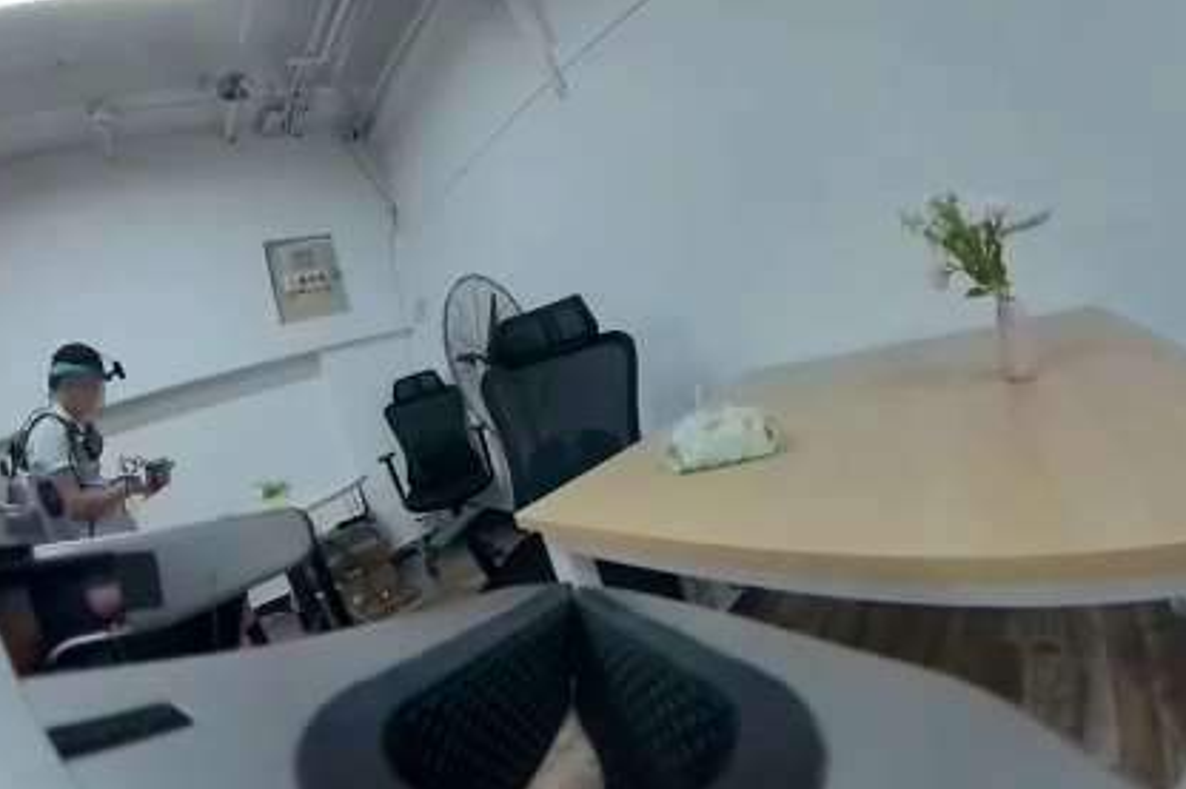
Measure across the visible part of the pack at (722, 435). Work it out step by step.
Physical size ≈ 16.0 cm
Edge pixels: (666, 445), (773, 427)
Size in pixels = sqrt((773 - 666)^2 + (445 - 427)^2) = 109 px
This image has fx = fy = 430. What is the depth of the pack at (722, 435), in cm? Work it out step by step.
Distance from the camera = focal length * physical size / size in pixels = 430 * 16.0 / 109 = 63.1 cm
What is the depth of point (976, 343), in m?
0.76
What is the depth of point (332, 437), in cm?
245.4
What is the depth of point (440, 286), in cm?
253.9
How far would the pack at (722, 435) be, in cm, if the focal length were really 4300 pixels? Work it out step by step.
Distance from the camera = focal length * physical size / size in pixels = 4300 * 16.0 / 109 = 631.2 cm
